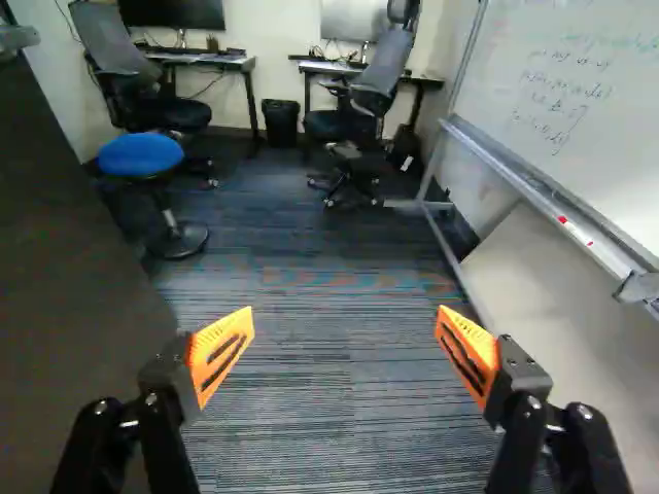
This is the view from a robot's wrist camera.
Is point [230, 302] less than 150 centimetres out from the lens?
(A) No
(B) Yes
(B) Yes
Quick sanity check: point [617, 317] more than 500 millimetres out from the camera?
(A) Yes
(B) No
(A) Yes
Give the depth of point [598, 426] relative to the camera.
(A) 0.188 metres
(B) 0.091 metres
(B) 0.091 metres
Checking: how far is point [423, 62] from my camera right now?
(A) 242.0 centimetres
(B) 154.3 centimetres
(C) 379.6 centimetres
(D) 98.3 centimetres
(A) 242.0 centimetres
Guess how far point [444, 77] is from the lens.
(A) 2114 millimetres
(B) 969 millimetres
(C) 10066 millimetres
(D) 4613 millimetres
(A) 2114 millimetres
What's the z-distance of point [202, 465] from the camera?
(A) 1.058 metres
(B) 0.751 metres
(B) 0.751 metres
